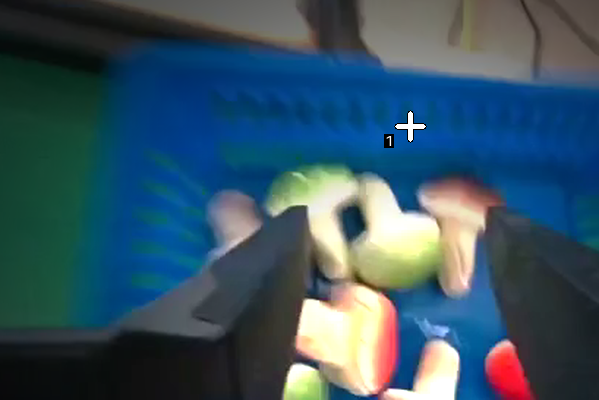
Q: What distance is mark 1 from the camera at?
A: 133 mm
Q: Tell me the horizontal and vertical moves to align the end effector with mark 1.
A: 2 mm to the right and 15 mm up
